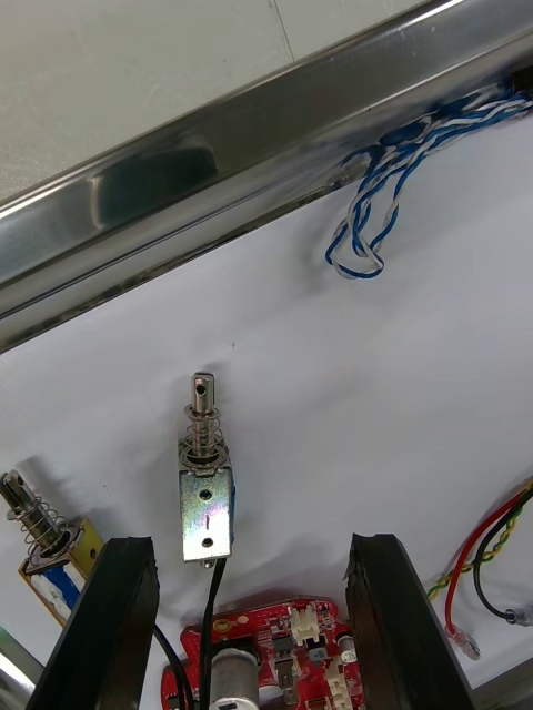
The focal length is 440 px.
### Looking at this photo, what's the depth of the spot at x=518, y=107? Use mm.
around 108 mm

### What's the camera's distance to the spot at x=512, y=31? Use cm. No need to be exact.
around 8 cm

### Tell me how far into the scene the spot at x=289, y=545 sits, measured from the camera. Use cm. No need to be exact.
around 14 cm

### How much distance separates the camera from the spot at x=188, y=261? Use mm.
around 107 mm

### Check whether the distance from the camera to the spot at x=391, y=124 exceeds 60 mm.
yes

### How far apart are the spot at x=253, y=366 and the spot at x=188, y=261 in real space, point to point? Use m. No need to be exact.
around 0.03 m

